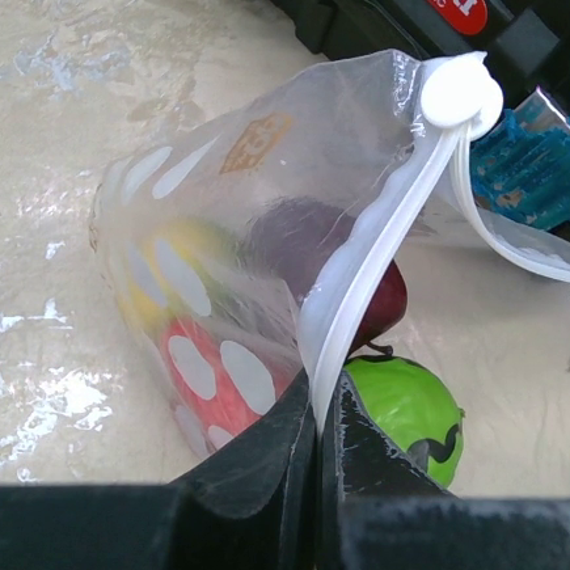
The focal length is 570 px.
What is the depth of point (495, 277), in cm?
41.6
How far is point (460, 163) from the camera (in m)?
0.126
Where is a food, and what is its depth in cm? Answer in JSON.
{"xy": [408, 401], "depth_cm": 25.1}
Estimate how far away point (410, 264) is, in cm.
40.0
